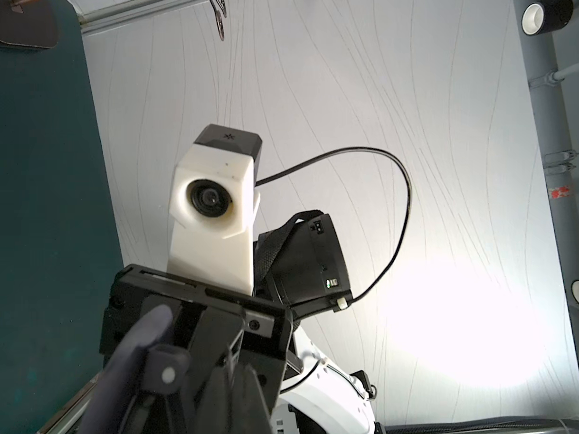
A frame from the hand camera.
### Depth to the spot at pixel <162, 86>, please. Tell me briefly.
Around 71.4 cm.

### Tell me the distance between the camera and the spot at pixel <380, 189>. Tell me briefly.
Roughly 75.2 cm from the viewpoint.

### How far is it from the spot at pixel <162, 86> over to the spot at pixel <512, 304>? Tell me briefly.
Somewhere around 89.9 cm.

### what depth is the spot at pixel <512, 304> at
Tell me briefly.
Around 77.6 cm.

### Find the depth of the spot at pixel <64, 264>. Tell me briefly.
48.3 cm.

